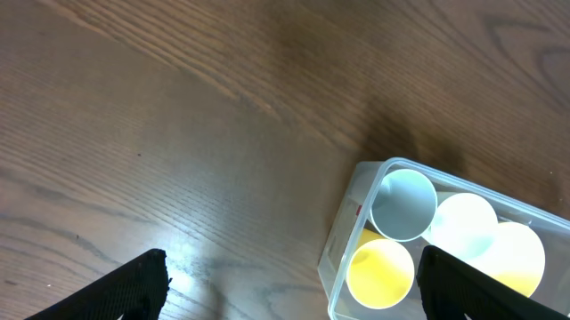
The white cup @ [404, 204] is positioned to the gripper's right.
The arm's lateral step to align the jaws with the container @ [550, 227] is 30.3 cm to the right.
The container lies ahead of the gripper tips, along the gripper axis, by 19.3 cm.
